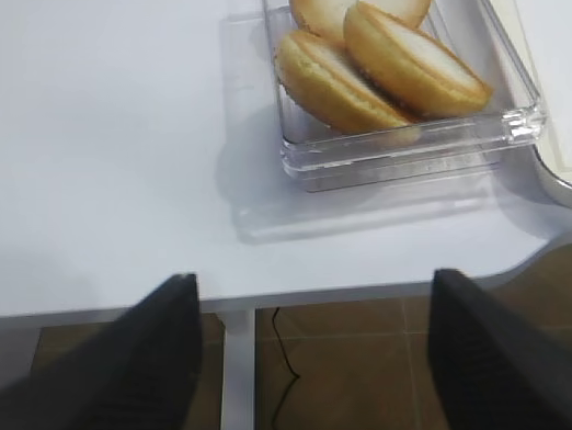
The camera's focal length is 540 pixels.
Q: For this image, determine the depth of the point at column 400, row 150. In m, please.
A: 0.27 m
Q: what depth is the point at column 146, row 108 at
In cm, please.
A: 37 cm
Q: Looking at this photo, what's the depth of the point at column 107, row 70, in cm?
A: 40 cm
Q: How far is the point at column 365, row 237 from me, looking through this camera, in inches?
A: 12 in
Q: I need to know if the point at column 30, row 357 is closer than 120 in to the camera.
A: yes
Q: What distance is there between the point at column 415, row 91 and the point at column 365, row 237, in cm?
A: 8 cm
